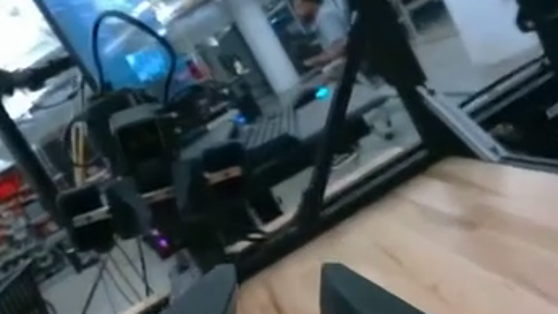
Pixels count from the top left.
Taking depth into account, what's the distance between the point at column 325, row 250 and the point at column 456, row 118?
253 mm
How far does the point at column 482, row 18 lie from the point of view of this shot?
3854 mm
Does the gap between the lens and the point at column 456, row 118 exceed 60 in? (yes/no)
no
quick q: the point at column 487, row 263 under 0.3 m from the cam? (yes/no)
no
